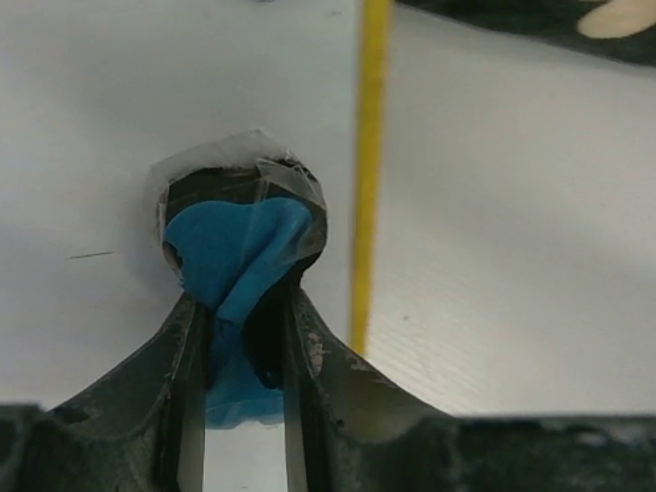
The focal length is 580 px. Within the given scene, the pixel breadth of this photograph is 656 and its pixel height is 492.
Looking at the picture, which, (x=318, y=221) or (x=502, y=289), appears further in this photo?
(x=502, y=289)

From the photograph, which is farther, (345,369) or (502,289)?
(502,289)

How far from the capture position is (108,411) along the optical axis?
0.227 feet

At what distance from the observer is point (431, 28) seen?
0.340 metres

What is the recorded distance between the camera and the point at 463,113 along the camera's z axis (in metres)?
0.332

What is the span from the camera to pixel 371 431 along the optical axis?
0.233ft

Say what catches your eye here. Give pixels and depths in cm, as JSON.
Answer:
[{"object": "small blue eraser", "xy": [241, 246], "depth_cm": 12.0}]

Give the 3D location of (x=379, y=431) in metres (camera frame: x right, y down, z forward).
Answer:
(0.006, 0.022, 0.071)

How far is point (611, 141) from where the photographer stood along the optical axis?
0.343 m

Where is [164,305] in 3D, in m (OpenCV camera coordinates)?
(-0.084, 0.030, 0.286)

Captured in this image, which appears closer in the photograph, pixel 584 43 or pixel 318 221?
pixel 318 221

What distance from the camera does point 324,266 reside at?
302 mm

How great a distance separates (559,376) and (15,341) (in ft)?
0.907

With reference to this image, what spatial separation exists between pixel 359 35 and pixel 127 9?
0.442 ft

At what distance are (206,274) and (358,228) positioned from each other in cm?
19.3

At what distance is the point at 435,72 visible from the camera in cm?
33.5

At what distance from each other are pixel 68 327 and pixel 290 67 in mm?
185

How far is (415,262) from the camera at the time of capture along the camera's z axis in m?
0.311
